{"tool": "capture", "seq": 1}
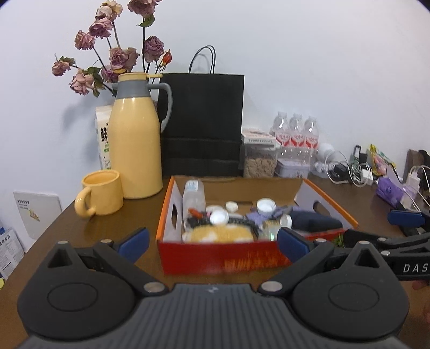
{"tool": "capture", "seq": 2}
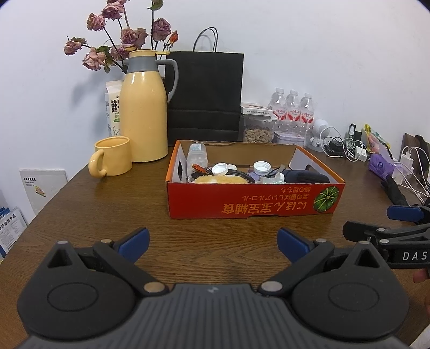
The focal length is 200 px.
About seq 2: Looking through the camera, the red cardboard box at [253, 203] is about 32.2 cm away.
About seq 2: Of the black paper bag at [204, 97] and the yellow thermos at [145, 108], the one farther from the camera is the black paper bag.
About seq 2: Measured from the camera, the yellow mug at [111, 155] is 43.2 cm away.
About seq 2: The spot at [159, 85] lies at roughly 48.4 cm from the camera.
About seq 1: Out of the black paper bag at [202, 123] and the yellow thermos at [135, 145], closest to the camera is the yellow thermos.
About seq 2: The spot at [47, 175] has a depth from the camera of 80.3 cm.
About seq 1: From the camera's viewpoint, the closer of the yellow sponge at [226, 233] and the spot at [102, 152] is the yellow sponge at [226, 233].
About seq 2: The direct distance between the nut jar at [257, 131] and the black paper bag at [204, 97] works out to 21.1 cm.
